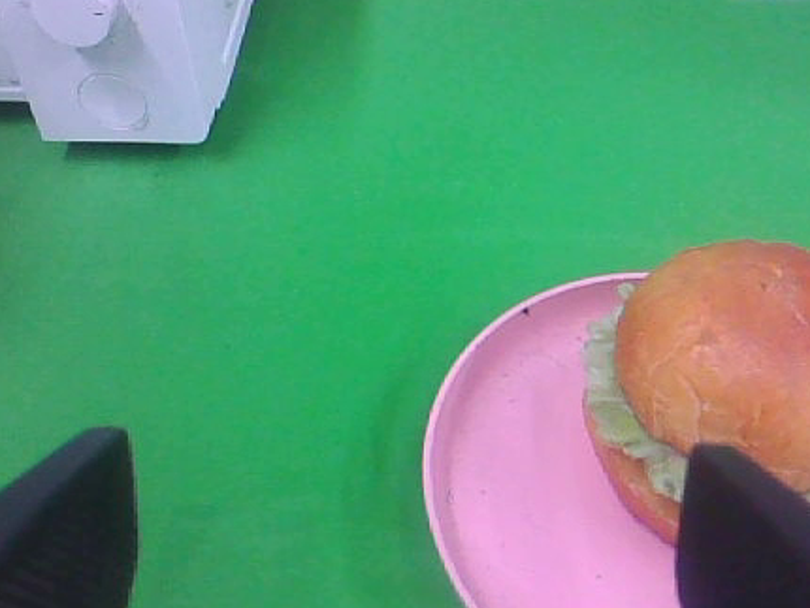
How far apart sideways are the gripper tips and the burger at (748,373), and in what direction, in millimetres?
right 104 mm
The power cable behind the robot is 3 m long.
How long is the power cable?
The power cable is 3 m long.
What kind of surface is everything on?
Everything is on a plain, bright green surface.
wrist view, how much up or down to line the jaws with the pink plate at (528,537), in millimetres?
down 158 mm
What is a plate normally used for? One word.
Serving
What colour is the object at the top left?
White or pale grey
